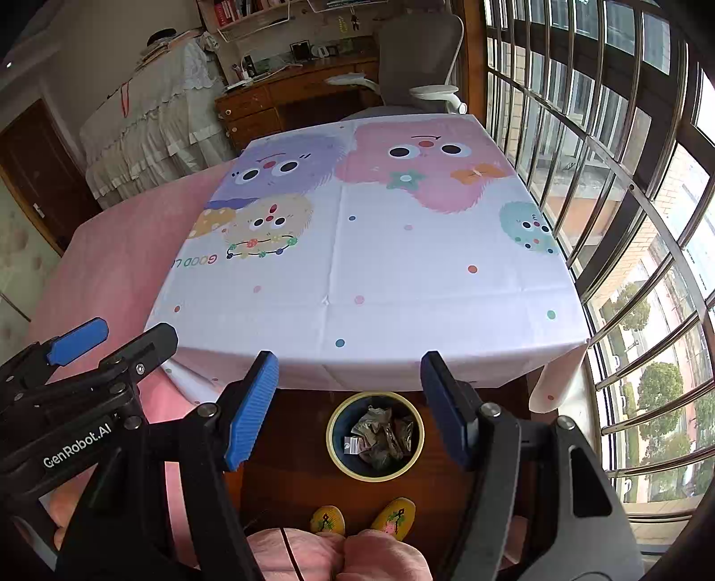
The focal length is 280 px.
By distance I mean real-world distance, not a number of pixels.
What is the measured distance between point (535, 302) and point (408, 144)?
441mm

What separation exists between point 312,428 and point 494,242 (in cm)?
85.2

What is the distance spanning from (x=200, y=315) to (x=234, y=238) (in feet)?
0.527

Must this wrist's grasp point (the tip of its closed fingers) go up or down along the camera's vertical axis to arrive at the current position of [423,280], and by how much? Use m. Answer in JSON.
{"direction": "up", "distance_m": 0.034}

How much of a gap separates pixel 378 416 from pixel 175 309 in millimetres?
641

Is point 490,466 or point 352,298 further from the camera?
point 352,298

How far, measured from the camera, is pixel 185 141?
4.585 feet

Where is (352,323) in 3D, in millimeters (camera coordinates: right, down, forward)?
(2, 54, 327)

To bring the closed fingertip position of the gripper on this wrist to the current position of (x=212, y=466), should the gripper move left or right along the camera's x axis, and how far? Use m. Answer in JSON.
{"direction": "left", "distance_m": 0.040}

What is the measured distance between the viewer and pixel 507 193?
41.6 centimetres

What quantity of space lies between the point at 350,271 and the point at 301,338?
0.365 feet

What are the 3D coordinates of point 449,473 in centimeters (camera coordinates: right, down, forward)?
(32.1, 63.1, 68.7)

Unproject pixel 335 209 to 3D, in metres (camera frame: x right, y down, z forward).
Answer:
(-0.026, -0.118, 0.460)

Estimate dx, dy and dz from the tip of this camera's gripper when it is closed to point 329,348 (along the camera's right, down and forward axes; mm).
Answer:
(-26, 45, 185)

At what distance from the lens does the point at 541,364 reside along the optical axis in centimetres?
28.6

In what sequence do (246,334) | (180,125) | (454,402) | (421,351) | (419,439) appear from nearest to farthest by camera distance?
1. (454,402)
2. (421,351)
3. (246,334)
4. (419,439)
5. (180,125)

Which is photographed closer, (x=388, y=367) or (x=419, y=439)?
(x=388, y=367)

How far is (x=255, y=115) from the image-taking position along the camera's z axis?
55.00 inches

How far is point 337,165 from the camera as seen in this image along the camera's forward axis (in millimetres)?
552

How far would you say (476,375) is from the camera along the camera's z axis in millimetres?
313

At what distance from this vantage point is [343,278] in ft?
1.212

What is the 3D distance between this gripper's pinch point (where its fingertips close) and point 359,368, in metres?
0.194

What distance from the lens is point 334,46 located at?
135.6 cm

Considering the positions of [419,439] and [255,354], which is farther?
[419,439]

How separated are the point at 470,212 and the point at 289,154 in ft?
1.519

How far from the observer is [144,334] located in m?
0.112

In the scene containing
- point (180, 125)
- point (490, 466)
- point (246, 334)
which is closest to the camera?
point (490, 466)
